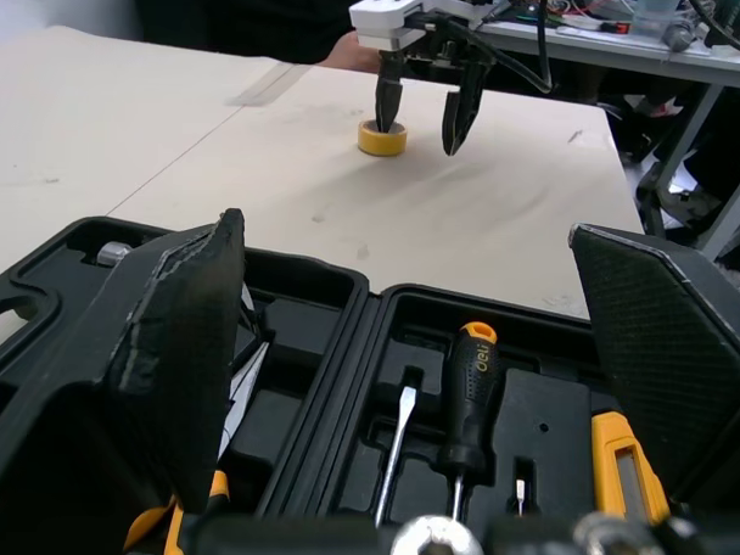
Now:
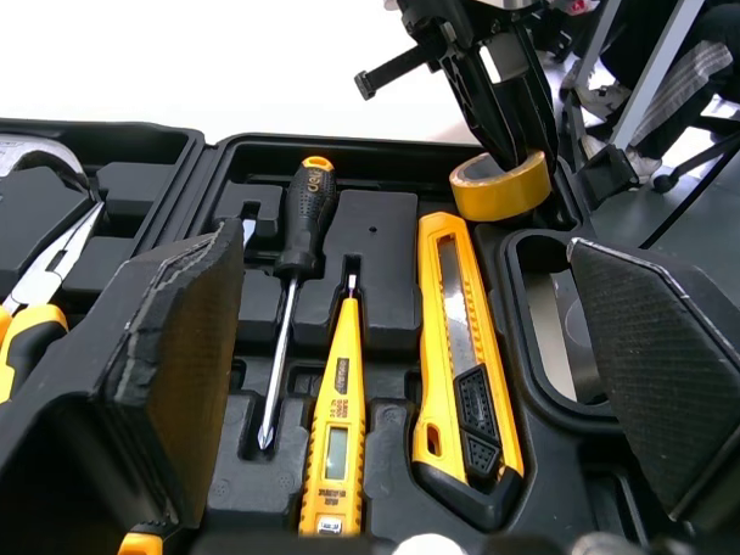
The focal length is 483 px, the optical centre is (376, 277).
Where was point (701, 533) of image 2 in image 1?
on the gripper
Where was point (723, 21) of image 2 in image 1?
out of view
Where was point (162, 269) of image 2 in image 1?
on the gripper
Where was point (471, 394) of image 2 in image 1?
out of view
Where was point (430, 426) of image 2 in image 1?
out of view
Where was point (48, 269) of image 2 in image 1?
hidden
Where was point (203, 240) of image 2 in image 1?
on the gripper
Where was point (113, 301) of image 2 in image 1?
on the gripper
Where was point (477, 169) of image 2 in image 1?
hidden
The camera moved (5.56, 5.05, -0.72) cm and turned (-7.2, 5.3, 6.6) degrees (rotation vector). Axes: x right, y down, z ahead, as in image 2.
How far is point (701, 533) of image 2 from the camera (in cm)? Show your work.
Same point in image 1: it moves with the camera, so can't triangulate
Estimated depth ≈ 6.5 cm
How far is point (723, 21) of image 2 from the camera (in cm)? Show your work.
Same point in image 1: out of view, so can't triangulate
Estimated depth ≈ 110.4 cm
